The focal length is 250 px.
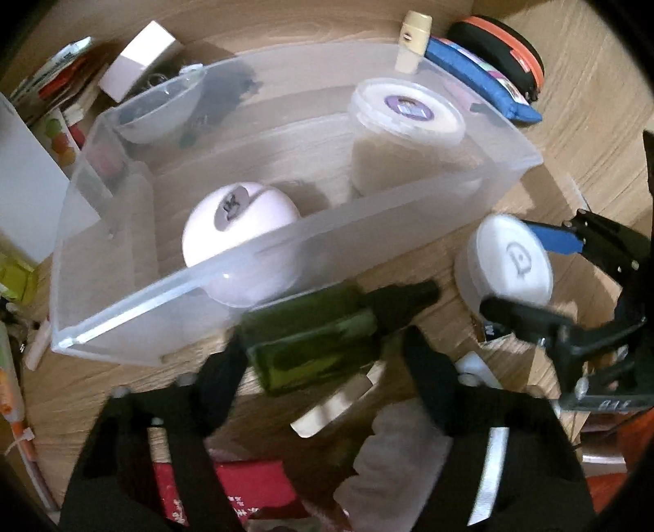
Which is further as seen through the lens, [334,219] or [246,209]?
[246,209]

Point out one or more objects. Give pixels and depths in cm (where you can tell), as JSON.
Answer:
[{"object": "white round tub", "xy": [511, 257], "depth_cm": 11.6}, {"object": "white cloth", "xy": [401, 454]}, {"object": "dark green bottle", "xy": [314, 348], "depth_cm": 9.6}, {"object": "pale round jar", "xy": [242, 212], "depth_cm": 10.2}, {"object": "purple label", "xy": [404, 110], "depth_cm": 11.1}, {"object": "clear plastic bin", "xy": [285, 241]}]

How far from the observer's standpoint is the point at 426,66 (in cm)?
14.7

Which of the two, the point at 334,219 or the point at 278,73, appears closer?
the point at 334,219

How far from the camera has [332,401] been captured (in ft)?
0.32

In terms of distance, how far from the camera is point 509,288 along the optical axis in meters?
0.11

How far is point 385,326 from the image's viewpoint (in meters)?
0.10

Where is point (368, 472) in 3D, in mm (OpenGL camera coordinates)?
(16, -80, -73)

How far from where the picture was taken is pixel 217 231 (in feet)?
0.32

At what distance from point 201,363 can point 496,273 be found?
0.17 metres

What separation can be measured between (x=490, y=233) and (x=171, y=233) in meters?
0.20

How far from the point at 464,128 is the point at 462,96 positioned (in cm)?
5.7

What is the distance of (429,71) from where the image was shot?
0.486ft

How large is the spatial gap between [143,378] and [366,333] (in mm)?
133

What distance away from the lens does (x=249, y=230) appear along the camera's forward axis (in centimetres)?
10.0

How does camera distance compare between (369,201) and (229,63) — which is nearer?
(369,201)

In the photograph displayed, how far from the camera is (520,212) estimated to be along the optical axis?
17.8cm

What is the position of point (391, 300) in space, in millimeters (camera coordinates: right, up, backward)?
(28, -15, -106)
